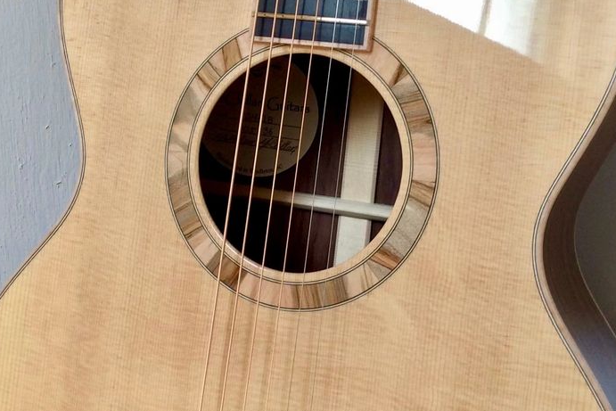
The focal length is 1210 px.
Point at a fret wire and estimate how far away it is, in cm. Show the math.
Location: (312, 18)
Edge pixels: (257, 14), (368, 22)
Span in the image = √((368 - 257)² + (22 - 14)²) = 111 px
Physical span ≈ 5.3 cm
Distance = focal length × physical span / span in the image = 1210 × 5.3 / 111 = 57.8 cm
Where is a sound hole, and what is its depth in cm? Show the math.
Location: (300, 162)
Edge pixels: (291, 271), (309, 55)
Span in the image = √((309 - 291)² + (271 - 55)²) = 217 px
Physical span ≈ 11.4 cm
Distance = focal length × physical span / span in the image = 1210 × 11.4 / 217 = 63.6 cm
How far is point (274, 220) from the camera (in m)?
0.65
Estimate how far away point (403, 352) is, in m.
0.54
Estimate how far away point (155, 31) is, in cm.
59.7
